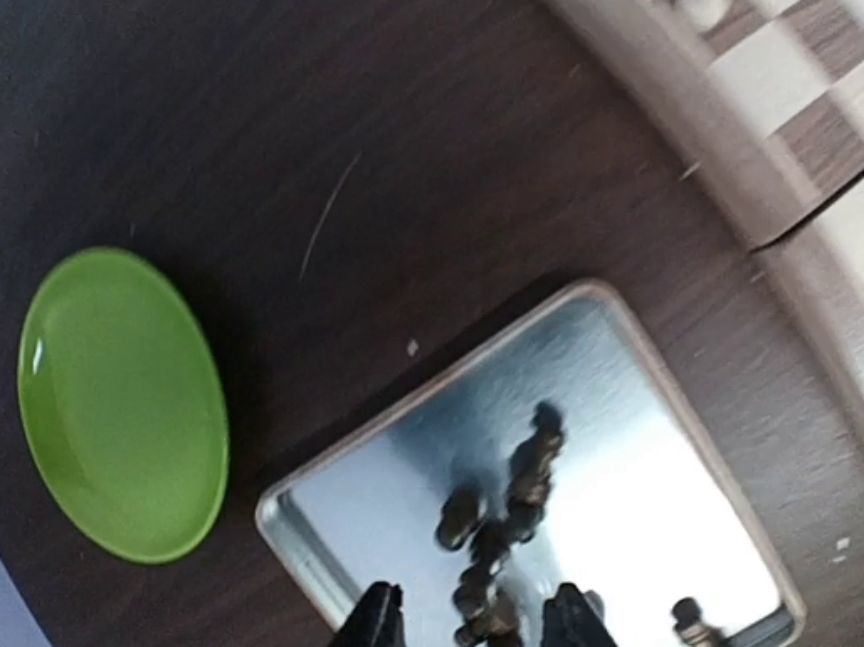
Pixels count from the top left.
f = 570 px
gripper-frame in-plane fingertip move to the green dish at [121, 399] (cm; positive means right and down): -17, 5
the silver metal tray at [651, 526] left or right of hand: right
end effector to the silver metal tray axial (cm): 8
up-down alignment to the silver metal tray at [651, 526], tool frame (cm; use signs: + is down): 7
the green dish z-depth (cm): 24
